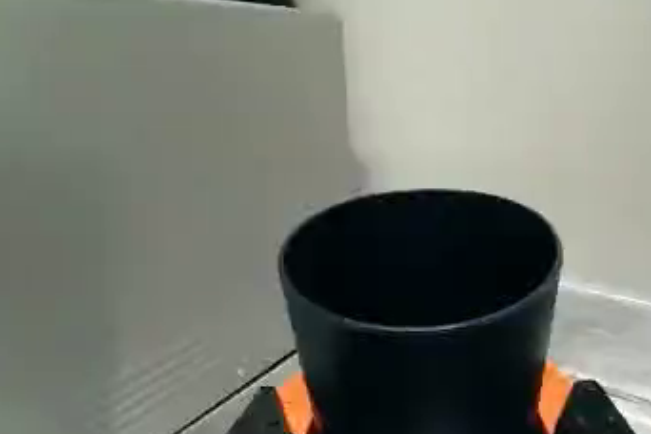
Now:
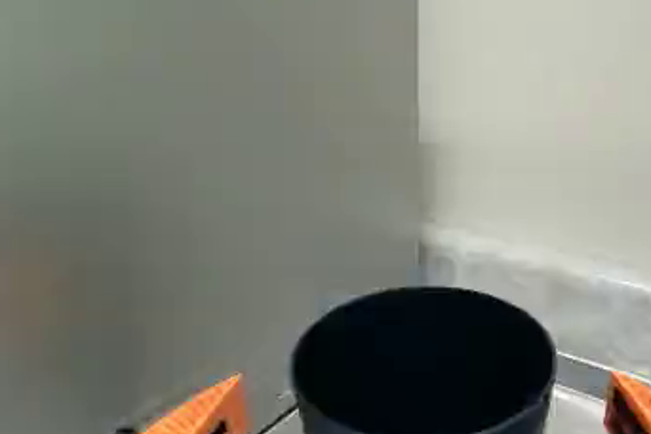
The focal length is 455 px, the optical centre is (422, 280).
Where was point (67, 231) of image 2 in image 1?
[63, 236]
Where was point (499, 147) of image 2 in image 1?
[419, 167]
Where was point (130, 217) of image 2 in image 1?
[109, 227]
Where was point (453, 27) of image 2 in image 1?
[377, 69]
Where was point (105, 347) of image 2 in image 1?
[90, 324]
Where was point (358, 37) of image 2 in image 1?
[290, 84]
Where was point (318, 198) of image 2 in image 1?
[260, 211]
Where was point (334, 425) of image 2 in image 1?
moved
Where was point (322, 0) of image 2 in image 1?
[258, 59]
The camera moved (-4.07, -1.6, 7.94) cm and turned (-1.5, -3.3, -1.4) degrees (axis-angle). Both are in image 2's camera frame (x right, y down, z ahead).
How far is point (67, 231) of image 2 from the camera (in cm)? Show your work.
Same point in image 1: (63, 236)
Lens distortion: small
With the camera's turn undone = (63, 236) rotated by (1.5, 3.3, 1.4) degrees = (104, 218)
Shift in x = 104 - 67 = 37 px
Pixels from centre = 104 - 422 = -318 px
Depth = (focal length × move right - pixels from centre × move ahead) / shift = (455 × (-4.07) - (-318) × 7.94) / 37 = (-1851.85 - (-2524.92)) / 37 = 673.07 / 37 = 18.2 cm
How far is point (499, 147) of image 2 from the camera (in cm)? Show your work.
Same point in image 1: (419, 167)
Lens distortion: small
With the camera's turn undone = (419, 167) rotated by (1.5, 3.3, 1.4) degrees = (448, 154)
Shift in x = 448 - 499 = -51 px
Pixels from centre = 448 - 422 = 26 px
Depth = (focal length × move right - pixels from centre × move ahead) / shift = (455 × (-4.07) - 26 × 7.94) / (-51) = (-1851.85 - 206.44) / (-51) = -2058.29 / (-51) = 40.4 cm
